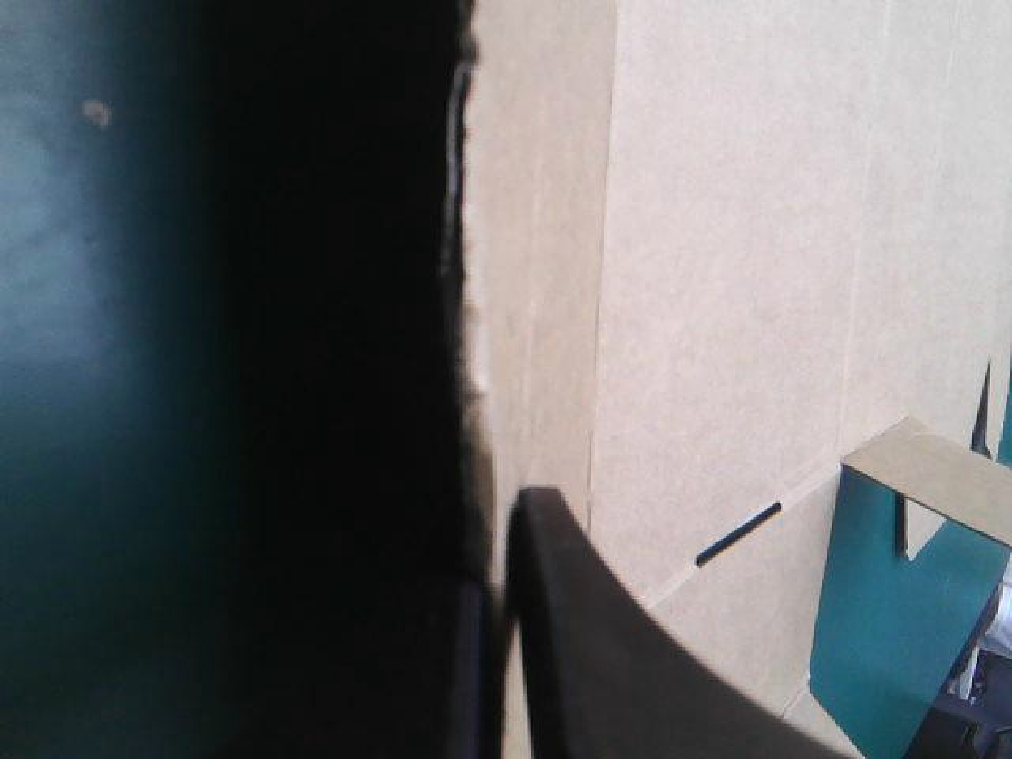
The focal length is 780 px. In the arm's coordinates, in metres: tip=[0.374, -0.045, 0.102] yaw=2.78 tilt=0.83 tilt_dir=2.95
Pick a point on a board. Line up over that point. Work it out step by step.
Board: pixel (758, 283)
Spot straight below the gripper: (393, 497)
Gap right in the image ≈ 0.130 m
Gap up in the image ≈ 0.020 m
Image right, in the arm's axes = (cos(yaw), sin(yaw)) = (cos(2.78), sin(2.78)) = (-0.935, 0.354)
Image up, in the arm's axes = (-sin(yaw), cos(yaw)) = (-0.354, -0.935)
Move = gap right × image right + gap up × image up = 0.130 × (-0.935, 0.354) + 0.020 × (-0.354, -0.935) = (-0.129, 0.027) m
New position = tip + move = (0.374, -0.045) + (-0.129, 0.027) = (0.245, -0.018) m
Length of the move = √((-0.129)² + 0.027²) = 0.132 m
Lined up already (within 0.02 m)? 0.132 ≥ 0.02, so no
